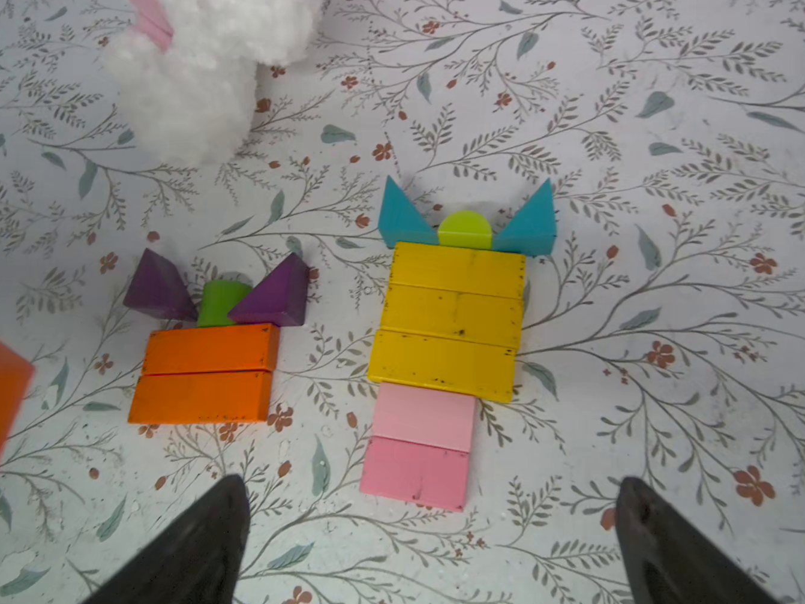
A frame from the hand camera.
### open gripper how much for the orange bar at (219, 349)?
2.9 cm, roughly.

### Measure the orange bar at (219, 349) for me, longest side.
Roughly 9.3 cm.

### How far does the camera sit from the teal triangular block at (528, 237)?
That's 26.1 cm.

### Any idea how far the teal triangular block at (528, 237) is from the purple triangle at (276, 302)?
About 16.9 cm.

